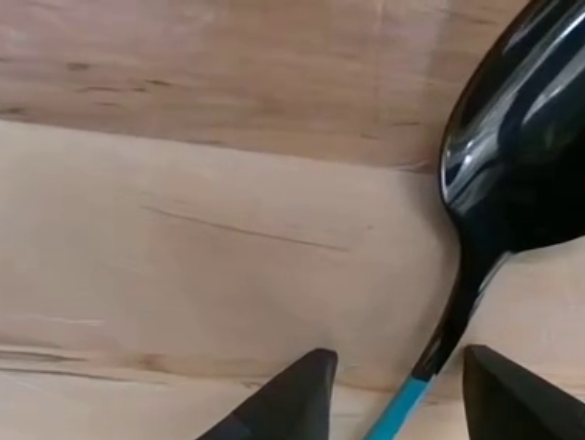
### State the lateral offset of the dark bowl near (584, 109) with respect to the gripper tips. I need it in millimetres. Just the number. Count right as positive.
+24

